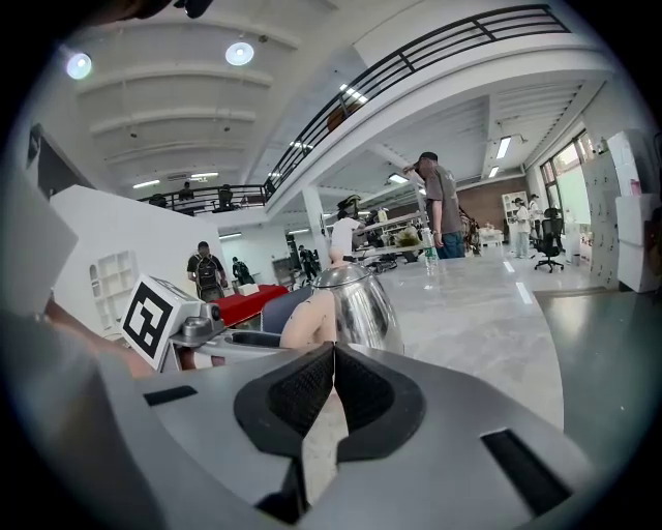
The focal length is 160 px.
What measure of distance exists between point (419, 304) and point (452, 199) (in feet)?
4.10

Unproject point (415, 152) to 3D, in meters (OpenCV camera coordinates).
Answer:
(1.806, -2.449, 2.778)

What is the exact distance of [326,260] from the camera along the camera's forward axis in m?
3.43

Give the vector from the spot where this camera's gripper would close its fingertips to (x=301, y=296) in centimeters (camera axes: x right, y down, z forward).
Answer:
(-14.2, 10.0, 61.3)

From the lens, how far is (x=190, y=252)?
2.25 m

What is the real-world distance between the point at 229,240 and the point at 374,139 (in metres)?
4.91

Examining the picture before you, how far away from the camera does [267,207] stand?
4.58 meters

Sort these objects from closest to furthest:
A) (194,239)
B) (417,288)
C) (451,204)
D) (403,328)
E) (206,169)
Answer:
(403,328) < (417,288) < (451,204) < (194,239) < (206,169)

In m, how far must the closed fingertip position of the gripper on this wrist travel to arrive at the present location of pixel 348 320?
0.13

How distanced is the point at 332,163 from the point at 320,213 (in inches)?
42.32

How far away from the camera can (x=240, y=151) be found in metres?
5.32

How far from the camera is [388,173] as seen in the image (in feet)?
12.01

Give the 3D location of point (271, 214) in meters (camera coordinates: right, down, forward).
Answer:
(-1.939, -1.553, 4.622)

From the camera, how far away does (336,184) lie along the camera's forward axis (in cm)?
394.4

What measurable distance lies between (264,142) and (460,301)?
6141mm

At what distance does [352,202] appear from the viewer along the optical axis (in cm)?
243.3

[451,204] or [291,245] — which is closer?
[451,204]

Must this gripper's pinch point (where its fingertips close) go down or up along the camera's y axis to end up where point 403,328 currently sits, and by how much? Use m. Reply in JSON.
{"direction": "down", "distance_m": 0.122}

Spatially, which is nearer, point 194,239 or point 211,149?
point 194,239

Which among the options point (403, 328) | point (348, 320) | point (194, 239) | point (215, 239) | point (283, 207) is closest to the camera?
point (348, 320)

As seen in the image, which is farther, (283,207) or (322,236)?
(283,207)

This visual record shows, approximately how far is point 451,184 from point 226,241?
5.65 meters

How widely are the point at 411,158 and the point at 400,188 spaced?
1.97 meters

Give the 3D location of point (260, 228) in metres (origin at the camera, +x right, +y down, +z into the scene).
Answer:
(-2.527, -1.242, 5.065)

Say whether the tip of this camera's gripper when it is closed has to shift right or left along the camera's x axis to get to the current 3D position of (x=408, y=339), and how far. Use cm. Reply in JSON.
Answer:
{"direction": "right", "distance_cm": 18.8}

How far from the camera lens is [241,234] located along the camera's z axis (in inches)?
186.10

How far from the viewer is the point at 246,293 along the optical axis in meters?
1.35
